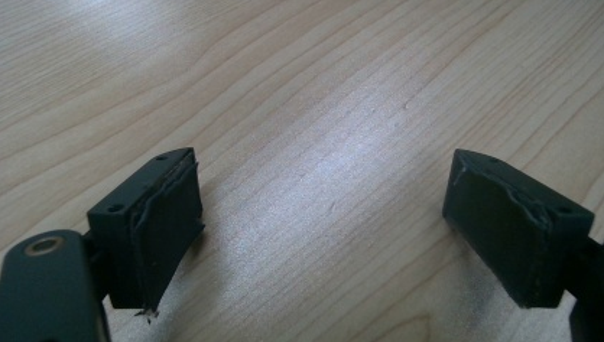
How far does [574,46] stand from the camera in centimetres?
13.6

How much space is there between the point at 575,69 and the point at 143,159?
176 millimetres

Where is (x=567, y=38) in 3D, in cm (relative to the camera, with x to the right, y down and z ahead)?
(11.8, -5.9, 13.8)

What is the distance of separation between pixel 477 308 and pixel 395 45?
0.343 feet

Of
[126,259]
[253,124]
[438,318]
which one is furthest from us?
[253,124]

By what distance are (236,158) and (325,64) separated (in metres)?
0.055

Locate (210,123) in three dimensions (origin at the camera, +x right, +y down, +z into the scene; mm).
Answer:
(-34, -18, 117)

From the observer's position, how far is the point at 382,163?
0.111 metres

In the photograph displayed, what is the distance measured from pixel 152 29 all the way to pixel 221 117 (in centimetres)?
5.7

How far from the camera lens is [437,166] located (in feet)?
0.363

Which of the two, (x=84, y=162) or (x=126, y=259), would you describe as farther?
(x=84, y=162)

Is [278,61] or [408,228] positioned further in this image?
[278,61]

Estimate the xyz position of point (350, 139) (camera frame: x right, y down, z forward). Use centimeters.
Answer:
(1.8, -1.2, 11.5)

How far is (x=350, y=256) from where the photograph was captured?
9.8 cm

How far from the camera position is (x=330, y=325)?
90mm

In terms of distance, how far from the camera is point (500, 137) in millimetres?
116

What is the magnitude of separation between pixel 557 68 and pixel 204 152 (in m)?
0.148

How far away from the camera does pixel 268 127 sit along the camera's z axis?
117 mm

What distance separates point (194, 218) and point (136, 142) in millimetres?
42

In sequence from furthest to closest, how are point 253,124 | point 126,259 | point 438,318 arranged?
1. point 253,124
2. point 438,318
3. point 126,259

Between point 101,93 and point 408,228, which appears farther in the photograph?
point 101,93

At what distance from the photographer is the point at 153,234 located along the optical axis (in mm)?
70

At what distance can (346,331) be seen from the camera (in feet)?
0.292
